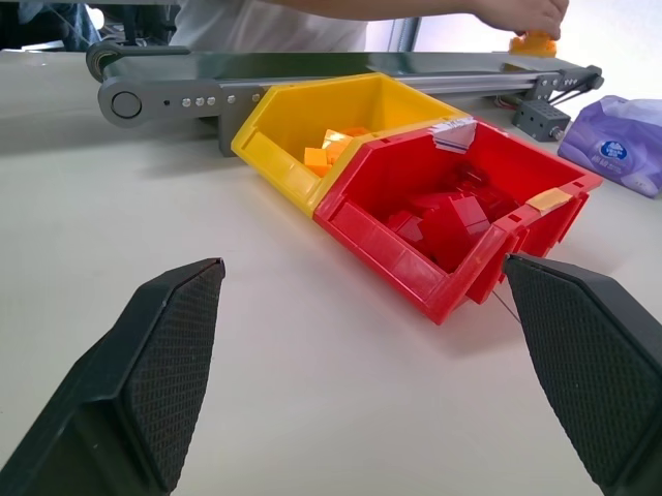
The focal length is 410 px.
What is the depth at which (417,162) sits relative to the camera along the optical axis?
319 mm

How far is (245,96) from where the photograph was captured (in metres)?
0.366

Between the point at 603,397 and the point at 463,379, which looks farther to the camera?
the point at 463,379

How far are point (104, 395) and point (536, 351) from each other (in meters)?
0.082

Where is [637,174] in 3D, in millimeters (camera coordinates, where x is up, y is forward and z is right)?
(83, 464, 358)

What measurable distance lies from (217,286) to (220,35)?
0.721 meters

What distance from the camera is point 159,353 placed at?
0.066 m

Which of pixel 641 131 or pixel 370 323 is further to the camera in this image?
pixel 641 131

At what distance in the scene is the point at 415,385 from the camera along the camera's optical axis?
22.5 cm

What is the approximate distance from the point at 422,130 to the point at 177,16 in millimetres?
619

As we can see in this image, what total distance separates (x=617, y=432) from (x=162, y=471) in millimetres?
72

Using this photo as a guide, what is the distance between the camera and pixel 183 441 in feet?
0.239

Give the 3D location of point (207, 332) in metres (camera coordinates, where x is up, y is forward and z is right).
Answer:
(-0.018, 0.088, -0.025)

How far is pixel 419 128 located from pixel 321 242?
4.63 inches

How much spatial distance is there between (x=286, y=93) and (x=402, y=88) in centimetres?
12.5

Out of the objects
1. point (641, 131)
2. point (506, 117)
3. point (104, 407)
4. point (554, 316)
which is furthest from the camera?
point (506, 117)

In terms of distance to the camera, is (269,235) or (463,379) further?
(269,235)

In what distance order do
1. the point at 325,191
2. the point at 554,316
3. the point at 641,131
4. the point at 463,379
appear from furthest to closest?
the point at 641,131 → the point at 325,191 → the point at 463,379 → the point at 554,316

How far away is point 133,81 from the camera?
1.052ft

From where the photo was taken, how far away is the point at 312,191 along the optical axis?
0.969ft

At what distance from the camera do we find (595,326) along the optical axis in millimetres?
69

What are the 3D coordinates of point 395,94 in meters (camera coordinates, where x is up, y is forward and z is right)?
(0.153, 0.410, 0.071)

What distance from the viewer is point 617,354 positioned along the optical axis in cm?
6.4
